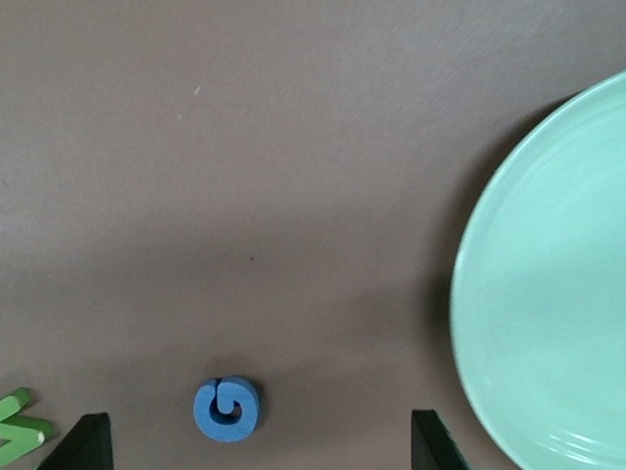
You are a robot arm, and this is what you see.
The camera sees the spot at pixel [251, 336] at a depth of 0.24 m.
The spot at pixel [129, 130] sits 0.23 m from the camera.
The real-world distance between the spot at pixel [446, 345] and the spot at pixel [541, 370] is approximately 0.05 m.
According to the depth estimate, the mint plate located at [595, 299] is 0.24 m from the camera.
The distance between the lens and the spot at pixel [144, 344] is 0.24 m.
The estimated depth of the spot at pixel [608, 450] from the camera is 0.24 m.
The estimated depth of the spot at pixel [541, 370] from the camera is 0.24 m.
